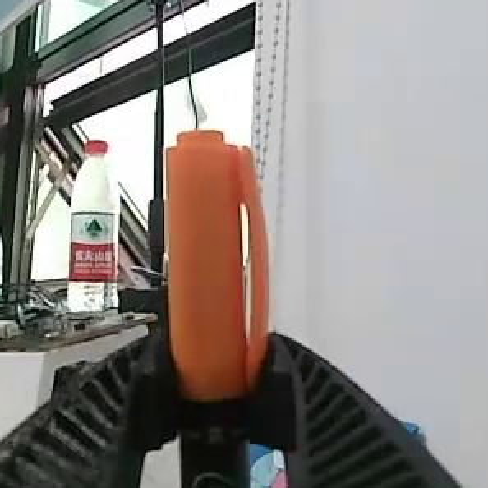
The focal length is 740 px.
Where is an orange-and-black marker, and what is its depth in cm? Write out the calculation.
Position in the image: (211, 181)
Edge pixels: (177, 367), (261, 365)
Span in pixels = sqrt((261 - 177)**2 + (367 - 365)**2) = 84 px
True span ~ 1.4 cm
Depth = focal length * true span / span in pixels = 740 * 1.4 / 84 = 12.3 cm
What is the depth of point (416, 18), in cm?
59.4
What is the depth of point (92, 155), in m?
1.014
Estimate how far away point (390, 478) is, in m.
0.092
